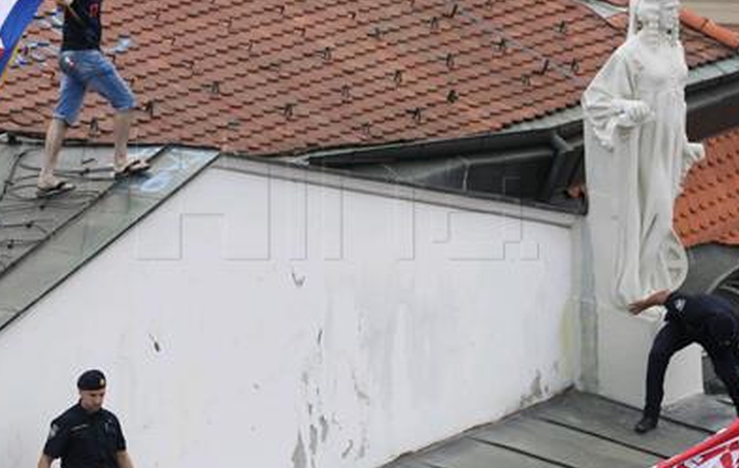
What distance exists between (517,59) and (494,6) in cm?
131

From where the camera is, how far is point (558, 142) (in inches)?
1343

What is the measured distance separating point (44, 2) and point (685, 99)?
225 inches

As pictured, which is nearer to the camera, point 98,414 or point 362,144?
point 98,414

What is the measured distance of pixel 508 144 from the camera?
33.8m

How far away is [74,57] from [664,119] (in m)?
5.80

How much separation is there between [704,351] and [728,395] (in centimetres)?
45

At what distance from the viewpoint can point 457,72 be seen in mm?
35167

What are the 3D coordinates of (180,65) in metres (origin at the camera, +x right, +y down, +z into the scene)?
(-1.62, -1.44, 33.98)

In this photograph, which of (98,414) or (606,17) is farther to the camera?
(606,17)

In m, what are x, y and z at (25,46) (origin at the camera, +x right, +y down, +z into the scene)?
(-2.92, -1.59, 33.71)

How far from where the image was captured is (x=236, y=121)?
33.0m

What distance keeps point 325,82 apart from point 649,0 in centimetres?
289

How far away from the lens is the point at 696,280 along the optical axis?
116ft

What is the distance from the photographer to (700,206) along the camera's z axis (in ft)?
118

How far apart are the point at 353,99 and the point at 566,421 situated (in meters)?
3.28

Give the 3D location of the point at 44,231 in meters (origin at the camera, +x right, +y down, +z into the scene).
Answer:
(-2.42, -0.02, 29.62)

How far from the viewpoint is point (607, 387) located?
3459 centimetres

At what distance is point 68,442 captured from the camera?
27.6m

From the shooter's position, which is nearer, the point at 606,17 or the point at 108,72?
the point at 108,72

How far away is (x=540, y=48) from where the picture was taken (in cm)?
3610
